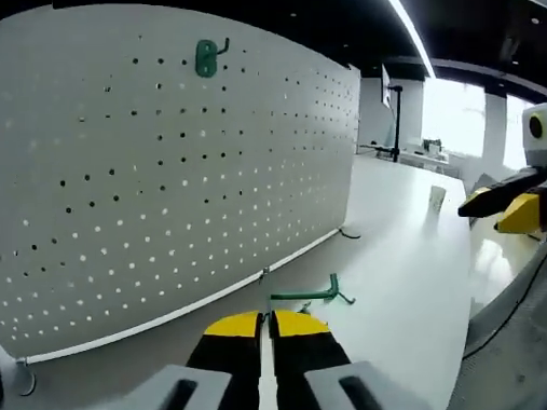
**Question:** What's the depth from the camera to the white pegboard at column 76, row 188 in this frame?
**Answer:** 14.7 centimeters.

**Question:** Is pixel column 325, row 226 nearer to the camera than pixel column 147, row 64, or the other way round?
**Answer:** Pixel column 147, row 64.

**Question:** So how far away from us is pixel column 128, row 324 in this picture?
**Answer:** 21.4 centimeters.

